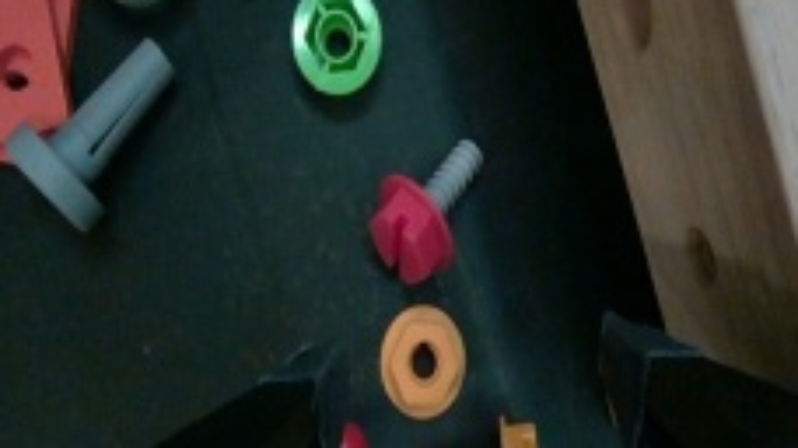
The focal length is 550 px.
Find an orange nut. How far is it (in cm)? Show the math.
Pixel: (421, 358)
Edge pixels: (383, 362), (463, 362)
Apparent span = 463 - 383 = 80 px
Physical span ~ 3.2 cm
Distance from the camera = focal length * physical span / apparent span = 550 * 3.2 / 80 = 22.0 cm
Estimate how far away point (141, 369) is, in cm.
21.3
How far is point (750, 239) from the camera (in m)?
0.12
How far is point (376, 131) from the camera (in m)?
0.23
